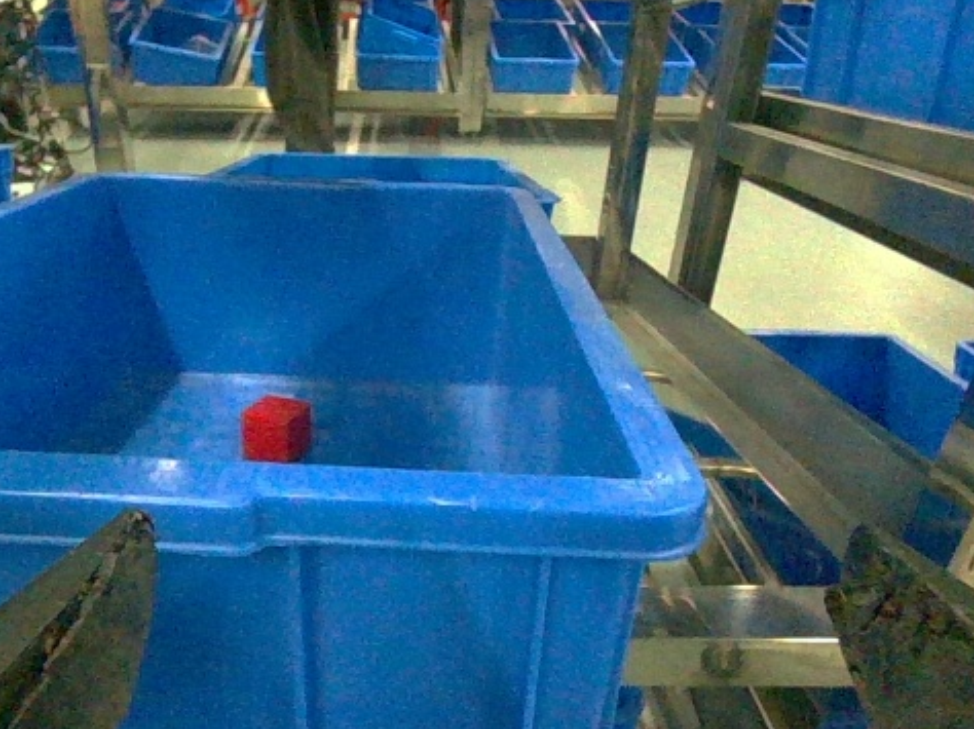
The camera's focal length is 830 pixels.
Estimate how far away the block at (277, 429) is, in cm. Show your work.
Actual size ≈ 4.8 cm
Edges: (241, 429), (311, 429)
Size in the image = 311 − 241 = 70 px
Depth = focal length × actual size ÷ size in the image = 830 × 4.8 ÷ 70 = 56.9 cm
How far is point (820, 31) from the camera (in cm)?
100.3
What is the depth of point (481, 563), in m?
0.226
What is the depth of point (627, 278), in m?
1.061
